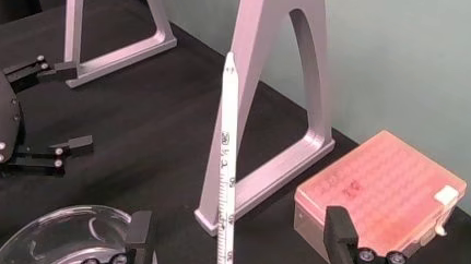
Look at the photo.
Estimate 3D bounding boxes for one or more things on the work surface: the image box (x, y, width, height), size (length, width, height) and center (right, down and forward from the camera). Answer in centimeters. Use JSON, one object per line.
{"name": "red plastic box", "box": [294, 131, 173, 129], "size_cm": [11.4, 8.6, 5.4], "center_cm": [11.8, 6.7, 37.7]}

